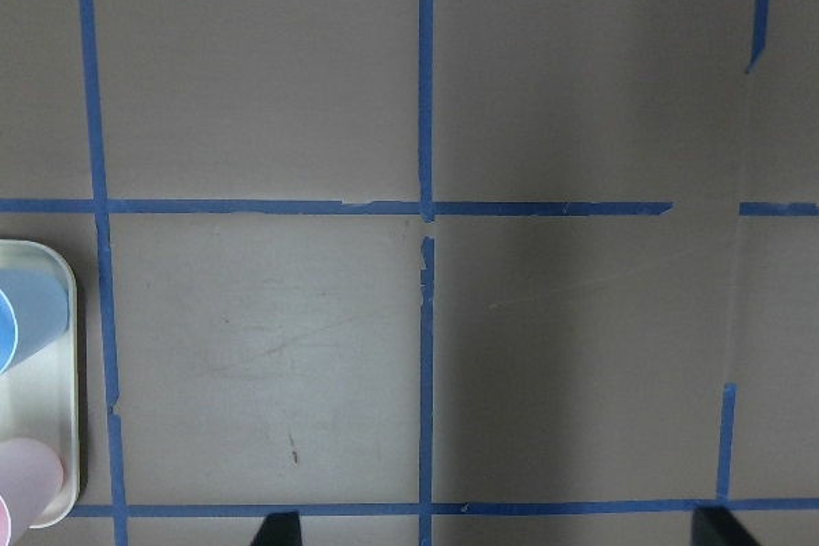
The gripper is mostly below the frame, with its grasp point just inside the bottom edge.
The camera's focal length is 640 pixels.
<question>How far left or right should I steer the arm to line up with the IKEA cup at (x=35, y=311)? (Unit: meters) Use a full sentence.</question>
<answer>To line the gripper up with the IKEA cup at (x=35, y=311), it needs to move 0.282 meters to the left.</answer>
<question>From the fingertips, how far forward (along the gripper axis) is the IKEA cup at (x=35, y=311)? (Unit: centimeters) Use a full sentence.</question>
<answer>To be level with the IKEA cup at (x=35, y=311), the gripper must still advance 25.8 centimeters.</answer>
